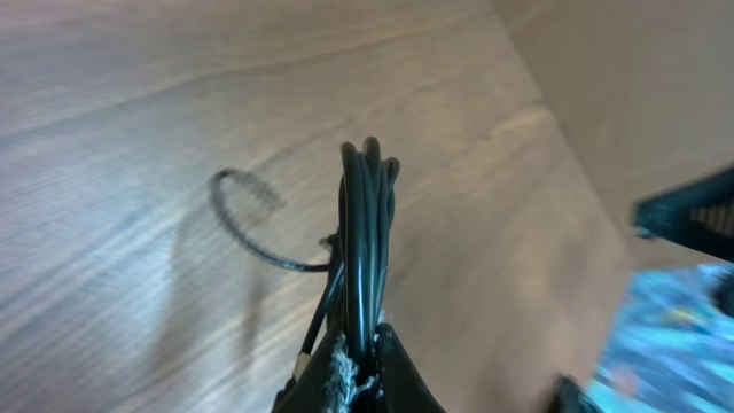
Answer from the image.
Measure the spot at pixel <334, 82> to the spot at pixel <518, 174>, straight line. (Unit: centimetres) Just the number.
Answer: 37.1
The spot at pixel <328, 244> is it farther from camera than the spot at pixel <506, 171>?
Answer: Nope.
Tell me the distance between the camera and the spot at pixel <678, 38>. (Unit: centimetres) Just the number.
Answer: 61.1
What is the depth separation between the spot at pixel <418, 272> and the spot at pixel <518, 174>, the farther of the two in centimetres? Just the number.
Answer: 18.6
Camera distance of the spot at pixel <334, 82> in centimetres? Just the number.
Answer: 47.5
Using depth, how far is the spot at pixel <328, 244> from the spot at pixel <190, 360> in centimetres? Just the number.
Answer: 16.6
Give the depth of the spot at pixel <190, 360> relative to the camera. (Unit: centimetres) Just the number.
Answer: 30.7
Quick check: how far is the spot at pixel <418, 272> from the spot at pixel <506, 171> in centimetres? Just the number.
Answer: 28.1
